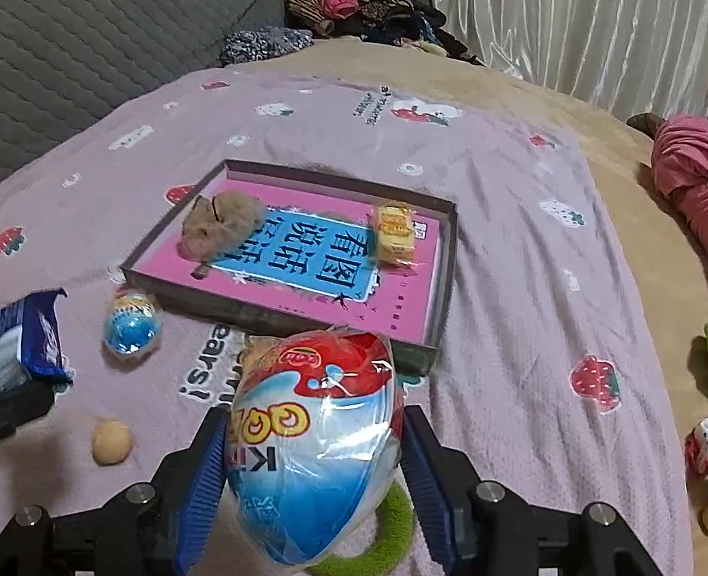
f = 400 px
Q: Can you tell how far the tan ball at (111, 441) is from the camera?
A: about 221 mm
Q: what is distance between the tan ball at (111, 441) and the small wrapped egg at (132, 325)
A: about 97 mm
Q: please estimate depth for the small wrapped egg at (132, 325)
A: about 278 mm
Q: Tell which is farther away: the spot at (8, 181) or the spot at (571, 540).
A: the spot at (8, 181)
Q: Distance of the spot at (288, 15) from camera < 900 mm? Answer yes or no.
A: no
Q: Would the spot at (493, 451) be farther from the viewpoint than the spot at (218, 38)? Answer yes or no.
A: no
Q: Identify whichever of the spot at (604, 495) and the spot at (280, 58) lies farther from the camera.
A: the spot at (280, 58)
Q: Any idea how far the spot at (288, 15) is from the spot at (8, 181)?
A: about 1483 mm
